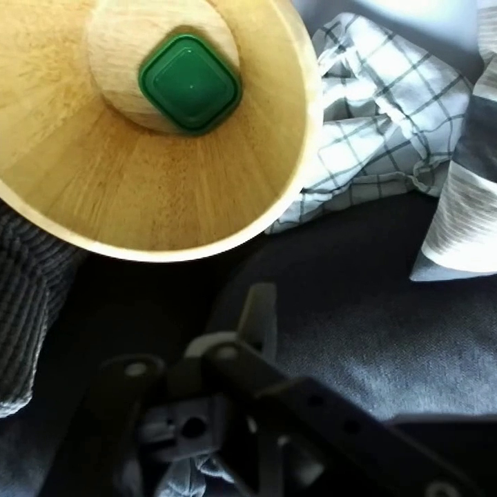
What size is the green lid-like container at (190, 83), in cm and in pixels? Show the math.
Real size ≈ 8.9 cm
Edge pixels: (162, 113), (219, 56)
Apparent size = √((219 − 162)² + (113 − 56)²) = 81 px
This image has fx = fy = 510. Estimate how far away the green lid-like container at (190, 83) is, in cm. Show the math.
Depth = focal length × real size / apparent size = 510 × 8.9 / 81 = 56.0 cm
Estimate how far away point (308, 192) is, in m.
0.595
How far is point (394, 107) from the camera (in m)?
0.542
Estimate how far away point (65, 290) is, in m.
0.653
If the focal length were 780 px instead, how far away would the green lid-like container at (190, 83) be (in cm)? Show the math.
Depth = focal length × real size / apparent size = 780 × 8.9 / 81 = 85.7 cm
